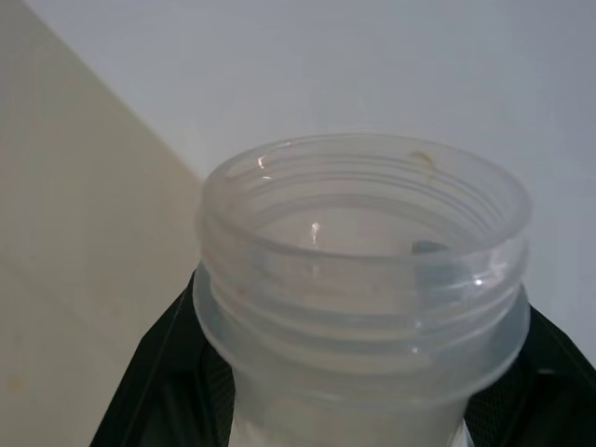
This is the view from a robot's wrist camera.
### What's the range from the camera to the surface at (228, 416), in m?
0.074

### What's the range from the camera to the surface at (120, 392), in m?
0.061

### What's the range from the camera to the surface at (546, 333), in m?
0.067

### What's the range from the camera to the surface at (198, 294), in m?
0.069

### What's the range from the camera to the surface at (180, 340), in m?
0.062

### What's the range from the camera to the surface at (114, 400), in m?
0.062

